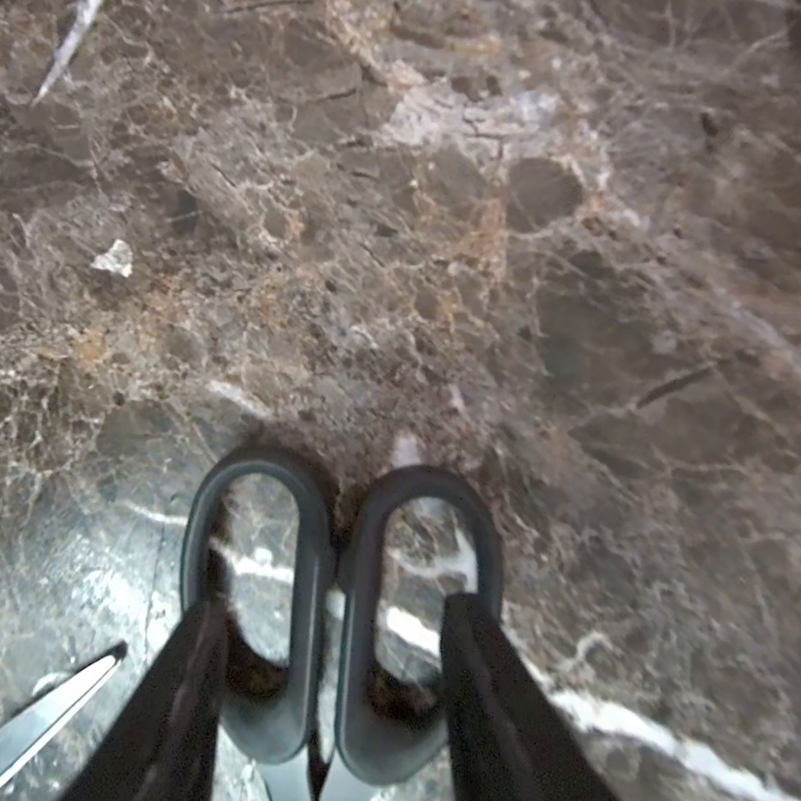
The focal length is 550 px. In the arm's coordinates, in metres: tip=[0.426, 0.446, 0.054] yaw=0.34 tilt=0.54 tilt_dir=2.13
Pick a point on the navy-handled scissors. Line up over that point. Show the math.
Navy-handled scissors: pixel (386, 747)
Where the gripper would land: (362, 566)
Gap right in the image ≈ 0.006 m
Gap up in the image ≈ -0.038 m
Image right, in the arm's axes = (cos(yaw), sin(yaw)) = (cos(0.34), sin(0.34)) = (0.943, 0.333)
Image up, in the arm's axes = (-sin(yaw), cos(yaw)) = (-0.333, 0.943)
Move = gap right · image right + gap up · image up = 0.006 · (0.943, 0.333) + (-0.038) · (-0.333, 0.943) = (0.018, -0.034) m
Target = tip + move = (0.426, 0.446) + (0.018, -0.034) = (0.444, 0.412) m
Distance to move = √(0.018² + (-0.034)²) = 0.038 m
Lined up to begin with (within 0.02 m)? 0.038 ≥ 0.02, so no
